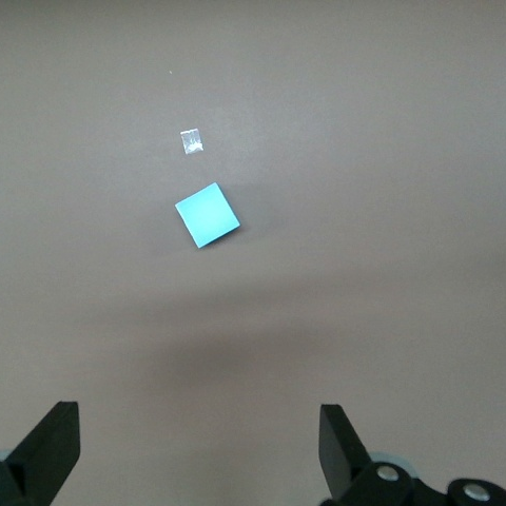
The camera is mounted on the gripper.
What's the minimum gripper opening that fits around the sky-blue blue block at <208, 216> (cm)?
6.0 cm or so.
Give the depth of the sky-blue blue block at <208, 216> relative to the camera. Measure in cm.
About 52.8 cm from the camera.
